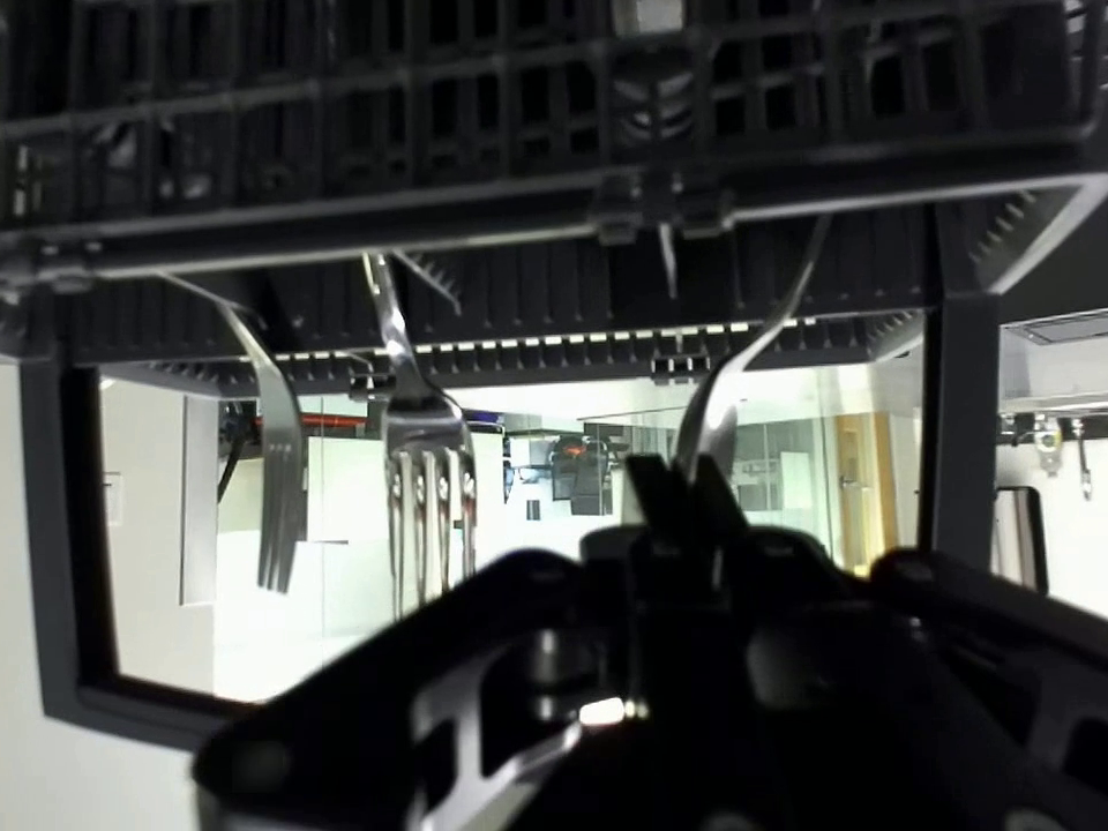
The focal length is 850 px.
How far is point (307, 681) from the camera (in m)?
0.10
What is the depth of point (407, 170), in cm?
12.7
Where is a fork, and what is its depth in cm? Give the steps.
Pixel: (427, 434)
Opposite edges: (384, 435), (467, 428)
Span in the image = √((467 − 384)² + (435 − 428)²) = 83 px
Physical span ≈ 2.1 cm
Distance = focal length × physical span ÷ span in the image = 850 × 2.1 ÷ 83 = 21.5 cm
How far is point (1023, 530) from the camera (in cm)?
286.4
